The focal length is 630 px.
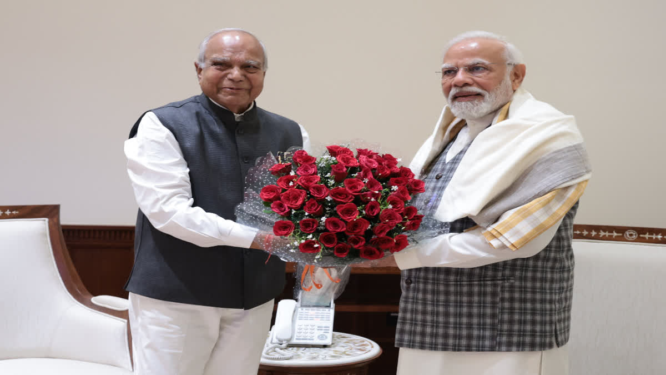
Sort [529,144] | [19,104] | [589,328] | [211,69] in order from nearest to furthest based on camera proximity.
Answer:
1. [529,144]
2. [211,69]
3. [589,328]
4. [19,104]

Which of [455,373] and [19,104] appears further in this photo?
[19,104]

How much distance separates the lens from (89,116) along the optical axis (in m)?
3.82

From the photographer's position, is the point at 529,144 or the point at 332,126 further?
the point at 332,126

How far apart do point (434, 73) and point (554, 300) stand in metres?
2.31

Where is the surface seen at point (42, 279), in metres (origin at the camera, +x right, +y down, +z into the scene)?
(-1.32, 0.42, 2.87)

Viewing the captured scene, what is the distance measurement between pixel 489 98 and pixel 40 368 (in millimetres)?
2024

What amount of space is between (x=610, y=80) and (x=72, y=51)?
3263mm

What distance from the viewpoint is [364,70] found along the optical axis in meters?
3.95

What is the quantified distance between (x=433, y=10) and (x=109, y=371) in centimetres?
278

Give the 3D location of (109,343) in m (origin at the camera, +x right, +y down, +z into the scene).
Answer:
(-0.94, 0.66, 2.68)

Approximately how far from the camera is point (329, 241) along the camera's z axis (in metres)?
1.74

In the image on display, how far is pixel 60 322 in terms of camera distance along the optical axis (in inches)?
110

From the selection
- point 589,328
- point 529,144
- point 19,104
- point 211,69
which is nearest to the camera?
point 529,144

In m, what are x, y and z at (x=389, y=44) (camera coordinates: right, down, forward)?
(0.35, -0.89, 3.96)

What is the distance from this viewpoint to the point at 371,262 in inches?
74.5

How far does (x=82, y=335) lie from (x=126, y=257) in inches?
46.6

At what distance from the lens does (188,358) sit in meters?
2.00

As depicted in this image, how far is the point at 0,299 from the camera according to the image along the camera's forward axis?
2801 mm

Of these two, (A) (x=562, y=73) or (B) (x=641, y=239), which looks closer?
(B) (x=641, y=239)

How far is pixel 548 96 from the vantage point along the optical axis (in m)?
3.91

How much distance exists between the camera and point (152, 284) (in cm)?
198

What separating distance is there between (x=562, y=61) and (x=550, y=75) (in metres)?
0.11
